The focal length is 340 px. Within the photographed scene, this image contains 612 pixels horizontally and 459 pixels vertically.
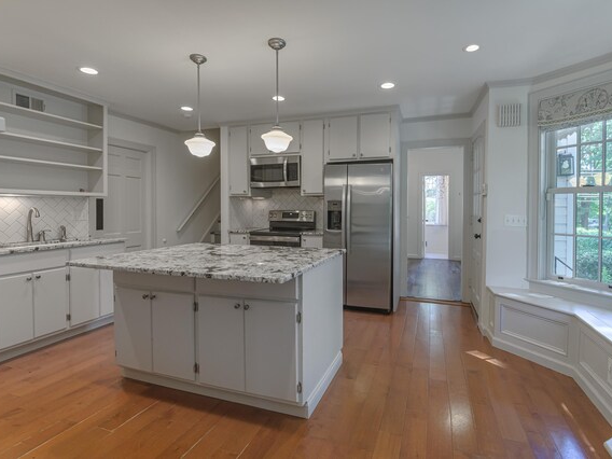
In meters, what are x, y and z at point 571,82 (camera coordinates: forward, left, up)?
(2.89, -2.30, 1.27)

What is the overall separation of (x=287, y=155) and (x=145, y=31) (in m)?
2.34

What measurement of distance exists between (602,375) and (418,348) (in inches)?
50.8

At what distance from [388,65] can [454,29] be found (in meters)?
0.67

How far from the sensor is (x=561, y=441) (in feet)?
5.94

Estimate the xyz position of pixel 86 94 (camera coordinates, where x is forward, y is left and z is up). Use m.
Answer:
(3.72, 2.35, 1.45)

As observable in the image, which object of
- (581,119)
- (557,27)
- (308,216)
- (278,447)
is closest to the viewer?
(278,447)

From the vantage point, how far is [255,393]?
6.88 feet

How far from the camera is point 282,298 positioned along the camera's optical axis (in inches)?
78.6

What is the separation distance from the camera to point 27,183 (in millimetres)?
3476

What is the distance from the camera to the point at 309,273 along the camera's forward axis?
211 cm

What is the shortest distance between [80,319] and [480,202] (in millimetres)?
4344

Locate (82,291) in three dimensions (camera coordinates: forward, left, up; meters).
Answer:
(3.41, 2.19, -0.61)

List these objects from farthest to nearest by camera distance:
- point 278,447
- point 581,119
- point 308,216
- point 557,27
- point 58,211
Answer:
point 308,216 → point 58,211 → point 581,119 → point 557,27 → point 278,447

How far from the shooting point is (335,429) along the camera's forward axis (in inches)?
76.5

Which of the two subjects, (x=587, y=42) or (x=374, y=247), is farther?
(x=374, y=247)

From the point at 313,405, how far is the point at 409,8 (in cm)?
256

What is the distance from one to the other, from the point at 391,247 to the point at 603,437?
2519 mm

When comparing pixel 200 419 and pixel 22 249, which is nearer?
pixel 200 419

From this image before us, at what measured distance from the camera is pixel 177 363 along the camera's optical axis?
229 cm

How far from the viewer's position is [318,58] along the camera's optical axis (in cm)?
284

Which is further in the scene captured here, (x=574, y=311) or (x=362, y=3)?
(x=574, y=311)

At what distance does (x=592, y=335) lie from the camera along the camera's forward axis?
228cm
